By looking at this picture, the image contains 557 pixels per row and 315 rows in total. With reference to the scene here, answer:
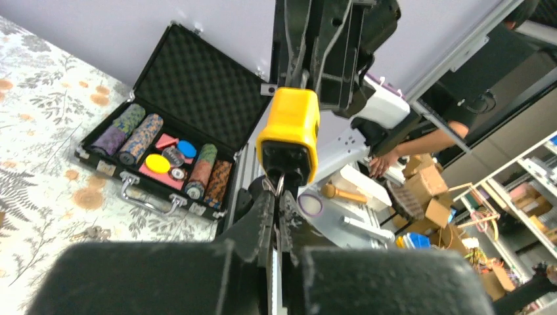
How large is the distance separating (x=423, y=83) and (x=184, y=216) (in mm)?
698

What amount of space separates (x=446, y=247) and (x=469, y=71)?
114.02 inches

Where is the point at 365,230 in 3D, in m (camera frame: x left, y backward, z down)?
(-0.284, -0.933, 0.233)

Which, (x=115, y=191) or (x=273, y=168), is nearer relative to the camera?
(x=273, y=168)

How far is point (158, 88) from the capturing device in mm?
681

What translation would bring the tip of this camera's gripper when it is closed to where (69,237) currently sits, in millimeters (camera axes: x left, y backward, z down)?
(315, -272, 97)

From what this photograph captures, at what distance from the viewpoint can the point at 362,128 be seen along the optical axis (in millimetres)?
584

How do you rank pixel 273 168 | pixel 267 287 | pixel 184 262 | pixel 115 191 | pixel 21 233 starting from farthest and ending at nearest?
1. pixel 115 191
2. pixel 21 233
3. pixel 273 168
4. pixel 267 287
5. pixel 184 262

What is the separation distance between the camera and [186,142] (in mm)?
687

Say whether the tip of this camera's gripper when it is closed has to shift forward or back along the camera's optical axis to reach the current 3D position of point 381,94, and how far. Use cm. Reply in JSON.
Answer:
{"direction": "forward", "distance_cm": 29.7}

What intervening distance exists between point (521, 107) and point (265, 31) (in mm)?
4654

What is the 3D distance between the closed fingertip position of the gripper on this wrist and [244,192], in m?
0.57

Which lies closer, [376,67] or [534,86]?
[376,67]

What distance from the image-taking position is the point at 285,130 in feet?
0.42

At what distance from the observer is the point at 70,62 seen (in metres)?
0.68

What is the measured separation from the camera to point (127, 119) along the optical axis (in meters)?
0.59

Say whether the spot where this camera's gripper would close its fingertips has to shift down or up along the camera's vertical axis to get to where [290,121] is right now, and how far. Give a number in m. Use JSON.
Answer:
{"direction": "up", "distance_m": 0.037}

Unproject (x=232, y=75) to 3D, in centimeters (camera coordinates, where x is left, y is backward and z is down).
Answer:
(12.1, -71.6, -21.7)

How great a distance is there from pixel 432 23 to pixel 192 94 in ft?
2.05

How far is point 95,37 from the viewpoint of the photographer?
2.318ft

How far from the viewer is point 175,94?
694 mm

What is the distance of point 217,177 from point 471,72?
0.80 metres

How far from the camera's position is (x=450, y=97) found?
89.1 cm

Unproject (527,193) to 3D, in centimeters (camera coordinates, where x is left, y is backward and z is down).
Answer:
(-298.7, -336.3, 39.5)

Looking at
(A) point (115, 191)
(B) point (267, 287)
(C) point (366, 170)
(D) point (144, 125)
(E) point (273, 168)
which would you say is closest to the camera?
(B) point (267, 287)

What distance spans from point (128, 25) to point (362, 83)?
63.0cm
